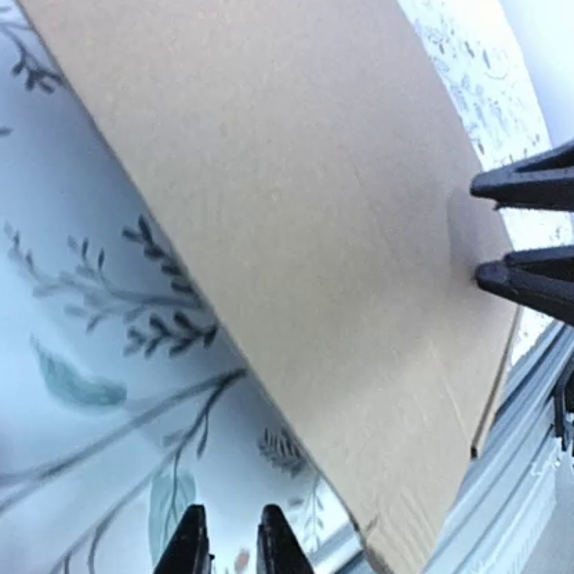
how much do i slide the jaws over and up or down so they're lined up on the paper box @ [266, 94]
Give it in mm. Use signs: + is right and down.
[+6, -84]
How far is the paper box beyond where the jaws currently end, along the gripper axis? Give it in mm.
34
